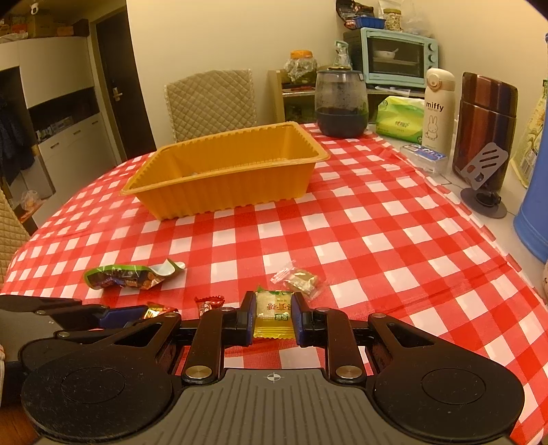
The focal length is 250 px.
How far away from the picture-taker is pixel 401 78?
0.987 m

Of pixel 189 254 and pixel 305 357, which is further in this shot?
pixel 189 254

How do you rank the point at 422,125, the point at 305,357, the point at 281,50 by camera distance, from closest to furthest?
the point at 305,357
the point at 422,125
the point at 281,50

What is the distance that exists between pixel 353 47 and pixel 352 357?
140.4 cm

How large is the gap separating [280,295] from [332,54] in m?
1.511

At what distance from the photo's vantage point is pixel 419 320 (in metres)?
0.181

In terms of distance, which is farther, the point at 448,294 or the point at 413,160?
the point at 413,160

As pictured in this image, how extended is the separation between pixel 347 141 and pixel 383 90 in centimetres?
76.0

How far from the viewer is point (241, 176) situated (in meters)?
0.305

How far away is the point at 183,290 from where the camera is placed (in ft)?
0.795

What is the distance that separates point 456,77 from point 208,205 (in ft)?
4.441

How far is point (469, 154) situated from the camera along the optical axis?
334 millimetres

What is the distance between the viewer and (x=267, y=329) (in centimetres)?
12.8

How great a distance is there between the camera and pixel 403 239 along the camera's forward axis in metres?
0.263

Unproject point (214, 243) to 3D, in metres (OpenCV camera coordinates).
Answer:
(-0.069, 0.008, 0.295)

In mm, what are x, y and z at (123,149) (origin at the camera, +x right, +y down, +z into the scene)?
(-1967, -1150, 2817)

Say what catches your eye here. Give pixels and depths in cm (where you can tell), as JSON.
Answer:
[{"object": "orange tray", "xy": [222, 177], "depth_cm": 30.1}, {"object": "clear-wrapped sweet", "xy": [300, 278]}, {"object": "yellow packet", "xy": [274, 316], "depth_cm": 12.9}]

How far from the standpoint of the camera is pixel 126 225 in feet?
1.159
